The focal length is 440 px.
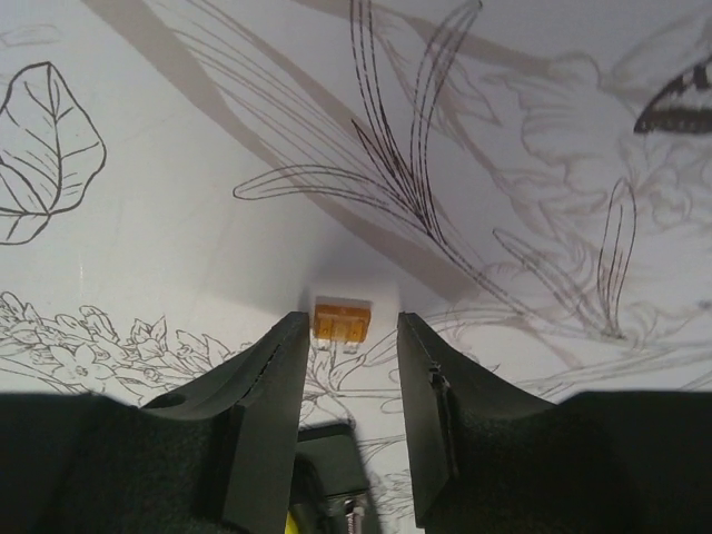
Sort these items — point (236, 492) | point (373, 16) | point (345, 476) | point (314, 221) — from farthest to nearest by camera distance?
1. point (345, 476)
2. point (314, 221)
3. point (373, 16)
4. point (236, 492)

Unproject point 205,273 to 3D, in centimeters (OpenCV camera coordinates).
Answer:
(-5.0, 0.1, 14.2)

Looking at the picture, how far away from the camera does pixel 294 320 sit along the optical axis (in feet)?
0.42

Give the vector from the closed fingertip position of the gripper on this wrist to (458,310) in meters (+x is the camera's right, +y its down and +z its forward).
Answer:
(0.041, -0.003, 0.005)

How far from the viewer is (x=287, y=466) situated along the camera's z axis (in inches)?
4.15

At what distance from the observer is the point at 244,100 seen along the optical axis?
4.72 inches

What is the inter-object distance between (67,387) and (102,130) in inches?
3.86

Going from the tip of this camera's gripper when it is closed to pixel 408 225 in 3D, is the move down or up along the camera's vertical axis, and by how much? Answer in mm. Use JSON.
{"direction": "up", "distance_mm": 32}

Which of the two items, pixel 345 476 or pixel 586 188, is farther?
pixel 345 476

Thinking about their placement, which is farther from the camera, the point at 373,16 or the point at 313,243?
the point at 313,243

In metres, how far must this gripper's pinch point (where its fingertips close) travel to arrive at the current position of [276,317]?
0.02

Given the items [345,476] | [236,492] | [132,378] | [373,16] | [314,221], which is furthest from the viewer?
[345,476]

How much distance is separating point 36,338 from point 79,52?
0.10 metres

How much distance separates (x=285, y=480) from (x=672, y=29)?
0.15 m

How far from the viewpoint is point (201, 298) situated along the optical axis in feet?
0.48

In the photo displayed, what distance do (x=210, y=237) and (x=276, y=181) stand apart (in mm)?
28

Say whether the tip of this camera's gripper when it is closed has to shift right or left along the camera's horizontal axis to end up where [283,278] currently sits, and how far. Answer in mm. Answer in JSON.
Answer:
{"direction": "left", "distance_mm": 20}

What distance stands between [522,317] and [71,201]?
15.2 cm

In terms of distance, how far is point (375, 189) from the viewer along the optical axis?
13.3 centimetres

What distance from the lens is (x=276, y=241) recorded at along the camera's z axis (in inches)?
5.46

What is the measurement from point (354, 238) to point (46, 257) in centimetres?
9.8

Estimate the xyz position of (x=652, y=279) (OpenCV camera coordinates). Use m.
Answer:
(0.104, 0.004, 0.153)

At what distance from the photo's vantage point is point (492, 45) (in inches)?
4.61

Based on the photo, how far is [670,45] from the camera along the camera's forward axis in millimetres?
120

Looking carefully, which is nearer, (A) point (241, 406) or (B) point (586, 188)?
(A) point (241, 406)

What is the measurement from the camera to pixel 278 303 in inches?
5.85

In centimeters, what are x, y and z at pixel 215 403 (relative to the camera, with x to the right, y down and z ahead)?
(-2.4, 2.2, 7.1)
